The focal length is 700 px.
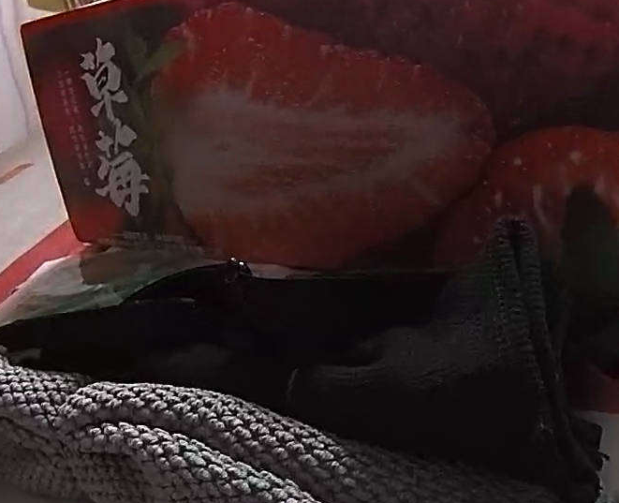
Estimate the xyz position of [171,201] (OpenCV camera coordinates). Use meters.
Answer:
(-0.065, -0.025, 0.328)

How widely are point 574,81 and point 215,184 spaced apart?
0.530 ft

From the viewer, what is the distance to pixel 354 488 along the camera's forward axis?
15.5 centimetres

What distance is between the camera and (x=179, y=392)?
0.180 meters

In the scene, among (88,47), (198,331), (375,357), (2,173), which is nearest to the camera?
(375,357)

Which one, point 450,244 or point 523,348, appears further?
point 450,244

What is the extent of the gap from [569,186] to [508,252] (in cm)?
8.0

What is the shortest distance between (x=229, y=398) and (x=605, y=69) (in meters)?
0.149

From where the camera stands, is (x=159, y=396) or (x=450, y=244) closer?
(x=159, y=396)

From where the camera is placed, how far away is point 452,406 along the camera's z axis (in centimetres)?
14.8

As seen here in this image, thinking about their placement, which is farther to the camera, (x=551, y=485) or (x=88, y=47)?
(x=88, y=47)

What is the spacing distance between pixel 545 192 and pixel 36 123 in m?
0.619

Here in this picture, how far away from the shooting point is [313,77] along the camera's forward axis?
0.845 feet

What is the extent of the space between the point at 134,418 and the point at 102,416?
0.037 feet

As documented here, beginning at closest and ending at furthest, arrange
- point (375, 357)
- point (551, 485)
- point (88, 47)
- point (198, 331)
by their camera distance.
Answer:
point (551, 485), point (375, 357), point (198, 331), point (88, 47)

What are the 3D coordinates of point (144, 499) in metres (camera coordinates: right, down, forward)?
(-0.045, 0.063, 0.172)

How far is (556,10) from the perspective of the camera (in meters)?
0.200

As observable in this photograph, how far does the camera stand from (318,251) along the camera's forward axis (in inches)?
11.63

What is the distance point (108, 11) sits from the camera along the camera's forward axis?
295 millimetres

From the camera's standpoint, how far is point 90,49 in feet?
1.021

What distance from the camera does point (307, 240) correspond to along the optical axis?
0.970 feet

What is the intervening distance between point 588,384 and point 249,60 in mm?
174

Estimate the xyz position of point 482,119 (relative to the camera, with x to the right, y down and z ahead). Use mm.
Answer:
(57, -46, 231)
